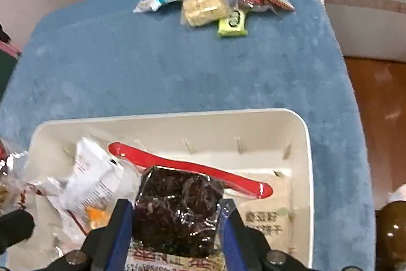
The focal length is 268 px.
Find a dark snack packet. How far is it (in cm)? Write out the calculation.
Pixel: (178, 220)
Endpoints: (135, 205), (217, 220)
Span in the image = √((217 - 135)² + (220 - 205)²) = 83 px
True span ≈ 3.7 cm
Depth = focal length × true span / span in the image = 268 × 3.7 / 83 = 11.9 cm
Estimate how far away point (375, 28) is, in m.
0.822
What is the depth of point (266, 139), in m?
0.272
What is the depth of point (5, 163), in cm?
13.0
